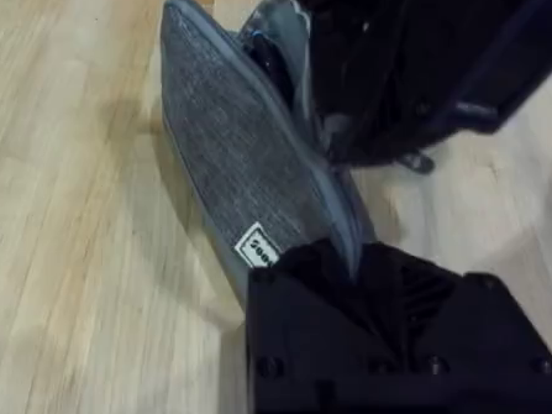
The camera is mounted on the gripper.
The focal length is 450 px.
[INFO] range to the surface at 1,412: 217 millimetres.
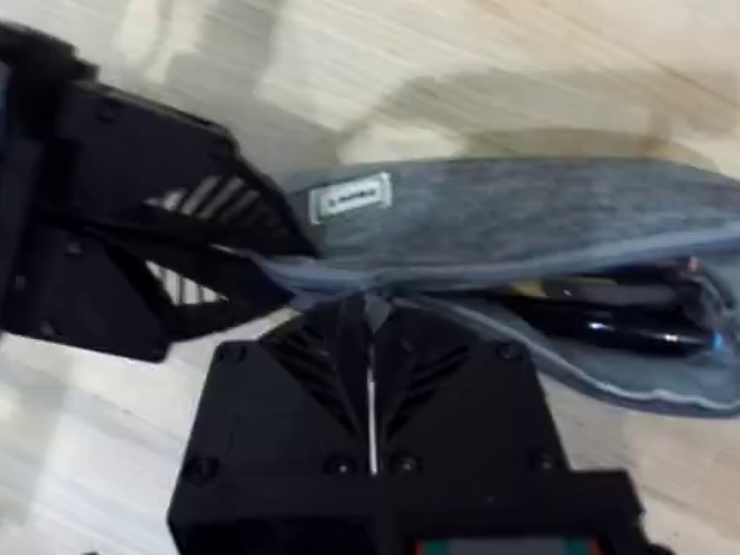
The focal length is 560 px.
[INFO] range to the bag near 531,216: 208 millimetres.
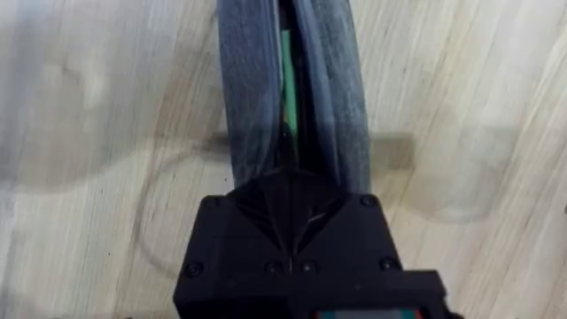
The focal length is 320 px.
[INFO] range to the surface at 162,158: 251 millimetres.
